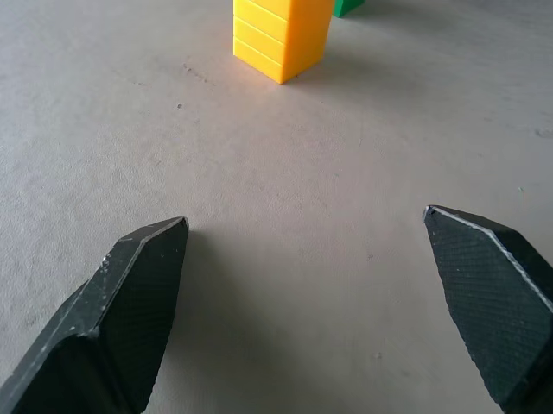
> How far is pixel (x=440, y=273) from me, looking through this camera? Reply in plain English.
Pixel (x=440, y=273) has a depth from the camera of 9.7 cm.
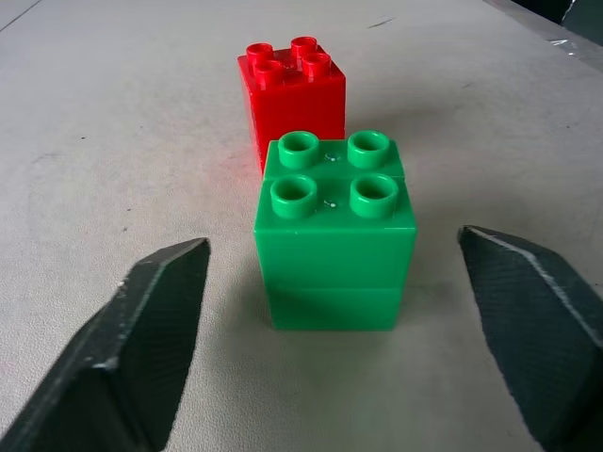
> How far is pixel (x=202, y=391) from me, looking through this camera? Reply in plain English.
Pixel (x=202, y=391) has a depth from the camera of 8.8 cm.
